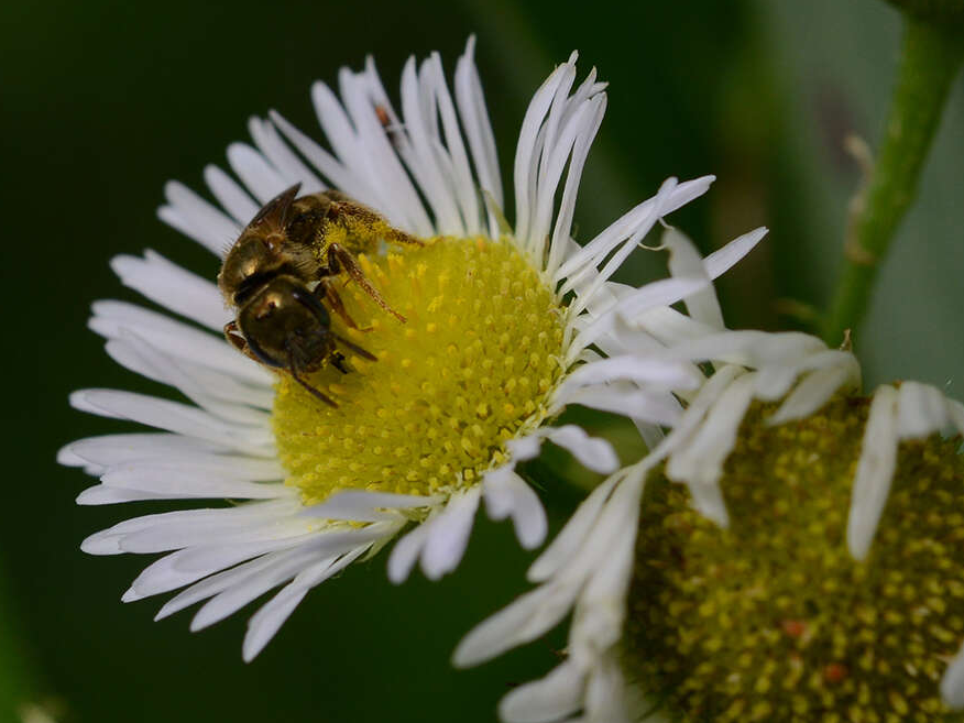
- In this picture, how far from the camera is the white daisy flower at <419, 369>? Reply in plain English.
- Somewhere near 41 millimetres.
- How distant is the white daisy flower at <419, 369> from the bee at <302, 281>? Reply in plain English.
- Close to 3 millimetres.
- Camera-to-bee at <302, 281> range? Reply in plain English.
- The depth is 41 millimetres.
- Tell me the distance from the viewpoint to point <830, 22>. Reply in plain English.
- It's 55 millimetres away.
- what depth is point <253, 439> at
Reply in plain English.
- Looks like 45 millimetres.
